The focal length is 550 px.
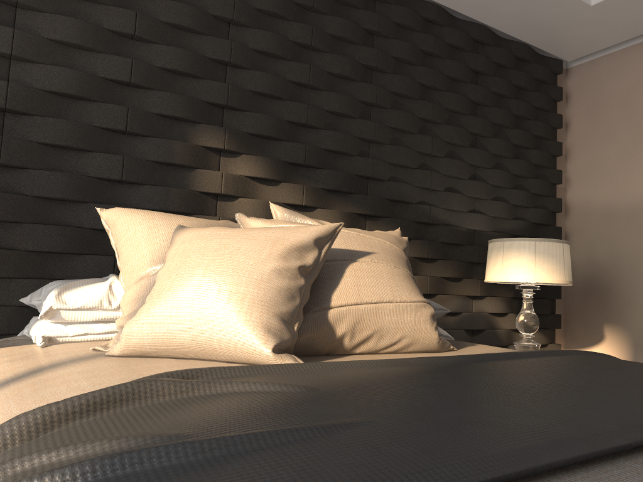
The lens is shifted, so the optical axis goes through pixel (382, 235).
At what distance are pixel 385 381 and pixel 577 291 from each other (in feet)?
10.3

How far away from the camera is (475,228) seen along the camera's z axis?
3.32 meters

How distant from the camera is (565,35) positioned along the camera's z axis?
11.7 ft

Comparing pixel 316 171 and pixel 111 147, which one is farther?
pixel 316 171

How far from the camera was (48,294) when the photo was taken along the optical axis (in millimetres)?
1758

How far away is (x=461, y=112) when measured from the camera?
3.32 metres

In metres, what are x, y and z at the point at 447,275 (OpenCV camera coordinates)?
(0.37, 0.23, 3.16)

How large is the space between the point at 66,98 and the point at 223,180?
2.17 ft

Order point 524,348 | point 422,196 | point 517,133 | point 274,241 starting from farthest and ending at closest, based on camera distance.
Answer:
1. point 517,133
2. point 422,196
3. point 524,348
4. point 274,241

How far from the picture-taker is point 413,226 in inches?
120

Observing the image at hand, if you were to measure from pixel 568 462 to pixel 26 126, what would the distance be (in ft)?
7.05

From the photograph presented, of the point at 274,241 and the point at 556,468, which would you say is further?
the point at 274,241

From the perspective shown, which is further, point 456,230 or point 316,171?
point 456,230

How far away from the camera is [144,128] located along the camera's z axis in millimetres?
2245

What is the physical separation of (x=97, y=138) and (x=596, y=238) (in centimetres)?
306

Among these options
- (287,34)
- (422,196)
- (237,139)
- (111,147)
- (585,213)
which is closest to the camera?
(111,147)

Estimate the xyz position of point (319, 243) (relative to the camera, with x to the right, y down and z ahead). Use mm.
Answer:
(-171, 21, 1502)

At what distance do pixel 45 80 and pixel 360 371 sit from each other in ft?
5.71

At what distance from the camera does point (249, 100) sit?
253cm

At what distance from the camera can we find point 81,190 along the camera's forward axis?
2.09 meters

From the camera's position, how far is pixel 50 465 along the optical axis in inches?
24.6

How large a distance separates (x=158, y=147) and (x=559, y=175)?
2662mm

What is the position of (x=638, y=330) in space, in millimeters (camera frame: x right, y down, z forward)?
(1607, 595, 3460)
